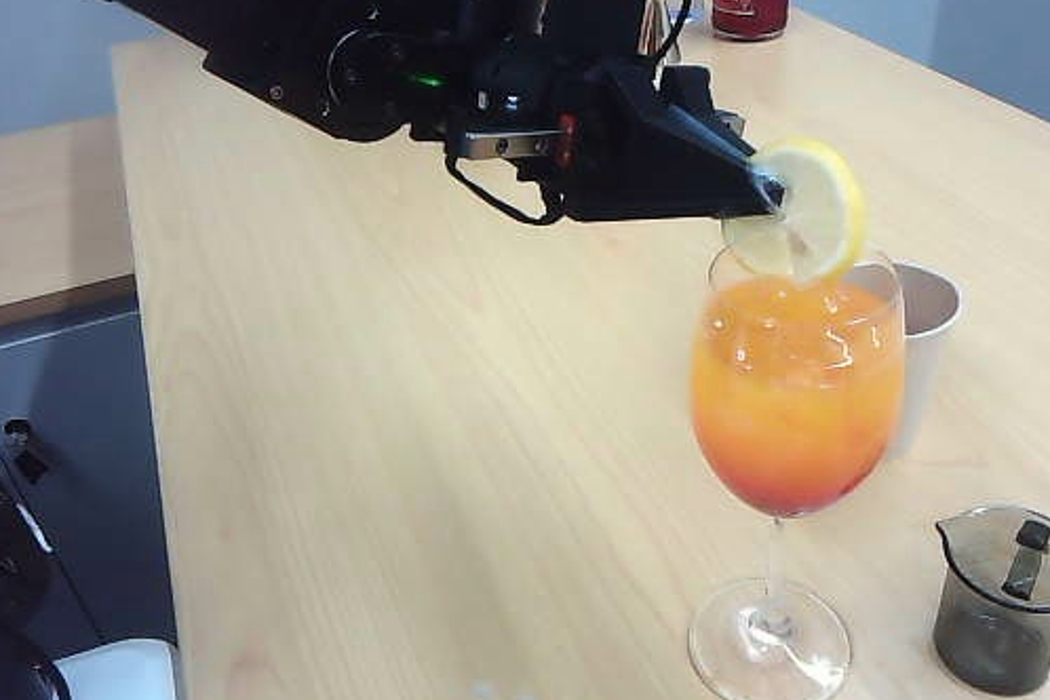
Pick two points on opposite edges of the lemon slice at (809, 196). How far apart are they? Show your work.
Actual size ~ 4.6 cm
Opposite edges: (776, 272), (830, 149)
Size in pixels = sqrt((830 - 776)**2 + (272 - 149)**2) = 134 px
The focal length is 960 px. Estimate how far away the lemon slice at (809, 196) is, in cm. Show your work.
Depth = focal length * actual size / size in pixels = 960 * 4.6 / 134 = 33.0 cm
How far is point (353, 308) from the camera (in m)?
0.697
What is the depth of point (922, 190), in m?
0.803
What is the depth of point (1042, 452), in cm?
54.1
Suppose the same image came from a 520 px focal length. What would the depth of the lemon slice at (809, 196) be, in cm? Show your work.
Depth = focal length * actual size / size in pixels = 520 * 4.6 / 134 = 17.9 cm
